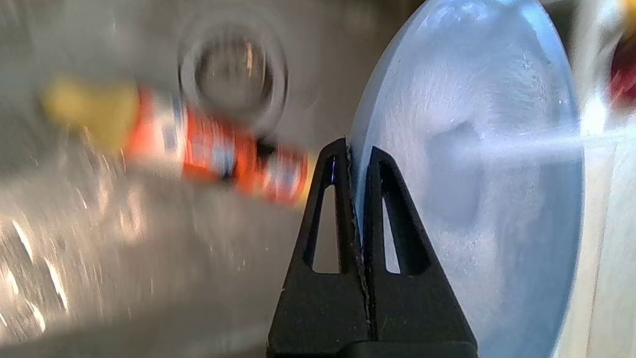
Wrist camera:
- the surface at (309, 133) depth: 44 centimeters
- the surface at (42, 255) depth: 29 centimeters
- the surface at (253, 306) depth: 41 centimeters
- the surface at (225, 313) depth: 39 centimeters
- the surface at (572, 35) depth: 38 centimeters
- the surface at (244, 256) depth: 40 centimeters
